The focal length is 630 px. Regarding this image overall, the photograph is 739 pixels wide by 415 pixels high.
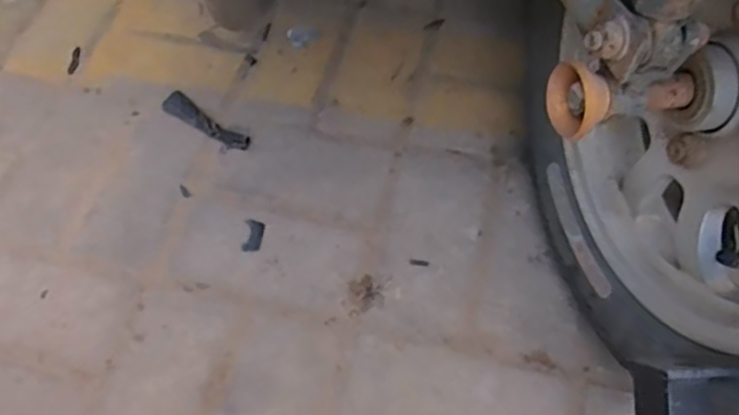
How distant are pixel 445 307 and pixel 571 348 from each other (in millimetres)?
114

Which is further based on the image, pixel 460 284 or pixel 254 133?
pixel 254 133

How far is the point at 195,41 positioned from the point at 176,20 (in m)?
0.044

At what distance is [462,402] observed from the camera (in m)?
0.531

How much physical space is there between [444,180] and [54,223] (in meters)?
0.396

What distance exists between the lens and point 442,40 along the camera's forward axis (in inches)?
29.00

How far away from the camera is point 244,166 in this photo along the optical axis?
662 mm

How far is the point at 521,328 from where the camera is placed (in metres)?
0.561

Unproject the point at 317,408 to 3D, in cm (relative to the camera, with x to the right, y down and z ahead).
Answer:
(-4.4, 17.0, 53.8)

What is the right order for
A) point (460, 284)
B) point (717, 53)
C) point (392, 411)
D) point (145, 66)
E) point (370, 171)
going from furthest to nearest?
point (145, 66)
point (370, 171)
point (460, 284)
point (392, 411)
point (717, 53)

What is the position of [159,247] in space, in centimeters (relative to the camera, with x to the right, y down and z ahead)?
(-20.4, 3.9, 61.9)

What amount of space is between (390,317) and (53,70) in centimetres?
50.0

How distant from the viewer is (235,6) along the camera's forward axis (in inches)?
14.35

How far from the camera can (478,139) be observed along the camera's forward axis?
0.662 metres

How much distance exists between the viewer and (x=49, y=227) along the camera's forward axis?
2.092ft

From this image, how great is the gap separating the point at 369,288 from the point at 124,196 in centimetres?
27.3

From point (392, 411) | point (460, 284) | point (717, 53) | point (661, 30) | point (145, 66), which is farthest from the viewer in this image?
point (145, 66)

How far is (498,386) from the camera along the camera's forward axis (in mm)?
538

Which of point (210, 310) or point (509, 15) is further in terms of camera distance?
point (509, 15)

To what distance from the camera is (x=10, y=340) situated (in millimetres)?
581

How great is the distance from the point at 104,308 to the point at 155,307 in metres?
0.048

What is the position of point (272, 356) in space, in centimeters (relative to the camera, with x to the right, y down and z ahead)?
(-8.6, 13.2, 56.2)

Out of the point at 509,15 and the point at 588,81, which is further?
the point at 509,15
